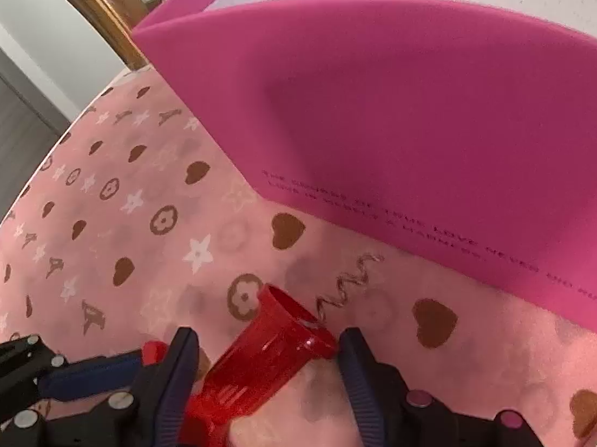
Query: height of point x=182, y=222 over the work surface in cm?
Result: Its height is 0.0 centimeters.
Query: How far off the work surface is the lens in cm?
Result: It's 12.6 centimeters up.
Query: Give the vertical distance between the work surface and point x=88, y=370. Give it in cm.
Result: It's 2.7 centimeters up.
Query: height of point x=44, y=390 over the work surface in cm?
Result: It's 3.8 centimeters up.
